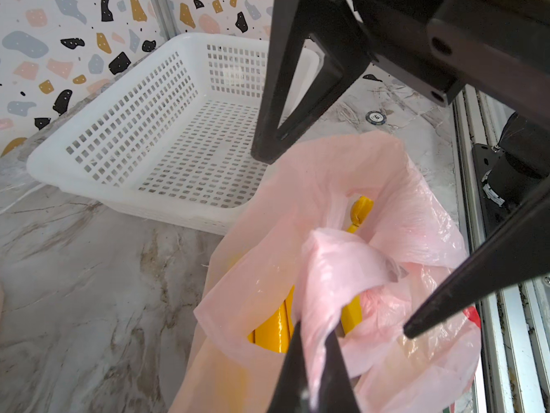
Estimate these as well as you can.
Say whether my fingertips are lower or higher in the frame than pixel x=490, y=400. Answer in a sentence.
The fingertips are higher in the frame.
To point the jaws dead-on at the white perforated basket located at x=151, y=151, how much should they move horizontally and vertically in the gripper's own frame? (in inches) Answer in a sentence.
In the tool frame, pointing the fingers straight at the white perforated basket located at x=151, y=151 calls for a shift of 10.1 in left and 2.9 in down.
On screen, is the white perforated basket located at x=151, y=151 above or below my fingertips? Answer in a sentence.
The white perforated basket located at x=151, y=151 appears above the fingertips in the 2D image.
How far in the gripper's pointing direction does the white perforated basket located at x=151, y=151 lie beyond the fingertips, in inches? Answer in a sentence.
Only counting the approach direction, the white perforated basket located at x=151, y=151 is forward of the fingertip plane by 13.5 in.
